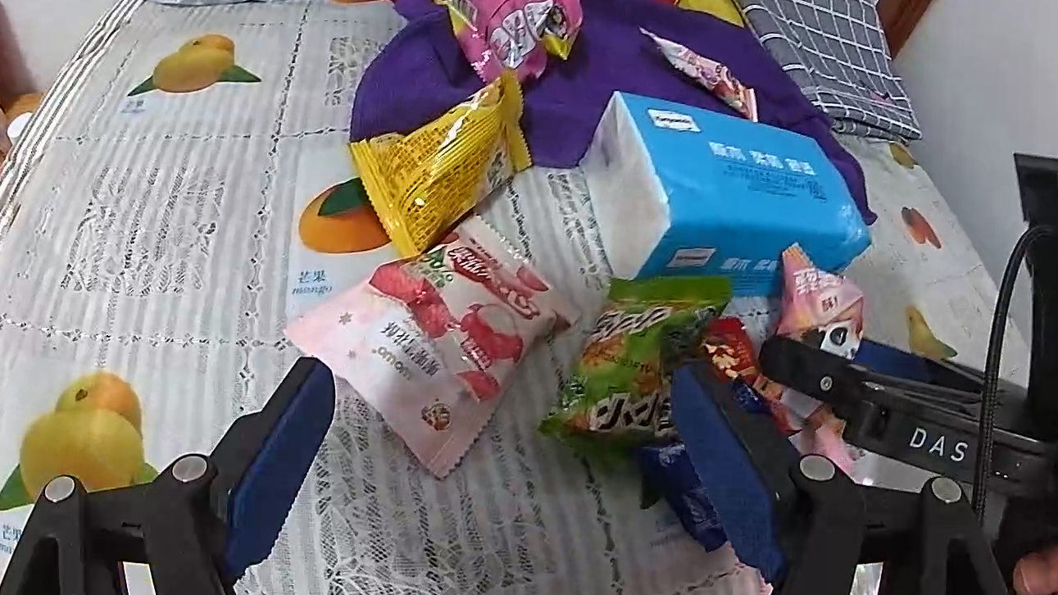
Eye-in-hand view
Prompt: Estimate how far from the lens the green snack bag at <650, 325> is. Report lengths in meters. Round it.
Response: 0.17

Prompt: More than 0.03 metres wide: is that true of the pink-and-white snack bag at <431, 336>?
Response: Yes

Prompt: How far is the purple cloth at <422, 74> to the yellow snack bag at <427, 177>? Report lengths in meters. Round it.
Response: 0.07

